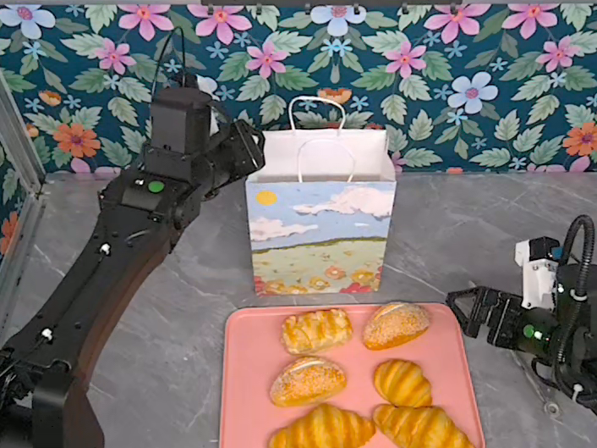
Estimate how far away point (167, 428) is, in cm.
91.9
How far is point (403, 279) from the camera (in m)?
1.077
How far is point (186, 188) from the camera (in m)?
0.639
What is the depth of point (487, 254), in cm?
111.6
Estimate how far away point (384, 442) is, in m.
0.895
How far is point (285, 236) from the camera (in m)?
0.944
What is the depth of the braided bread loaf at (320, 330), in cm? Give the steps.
Physical size ≈ 12.0 cm
Edge pixels: (282, 335), (357, 325)
Apparent size = sqrt((357 - 282)^2 + (335 - 325)^2) = 76 px
Focal length ≈ 620 px
Distance from the camera = focal length * physical size / apparent size = 620 * 12.0 / 76 = 97.9 cm
